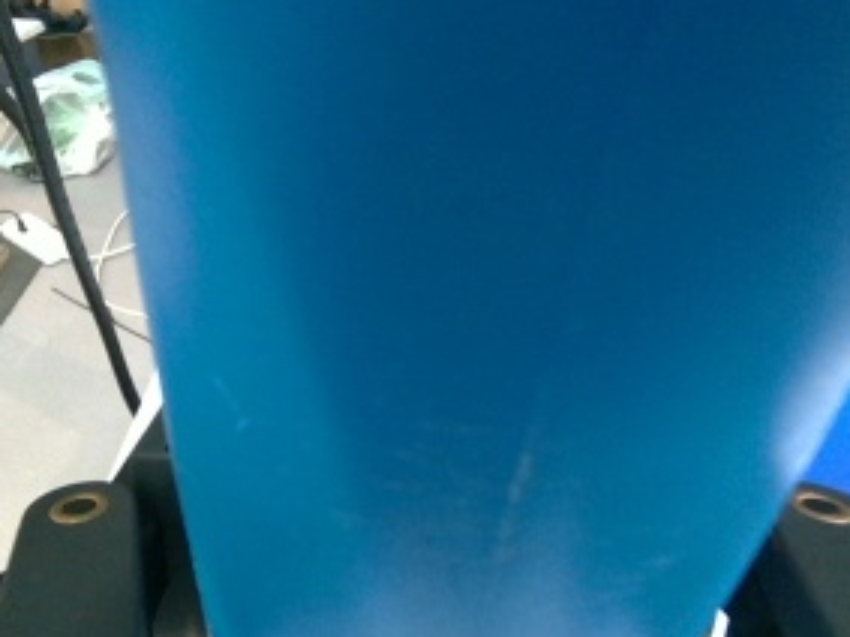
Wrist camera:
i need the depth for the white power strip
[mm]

1952 millimetres

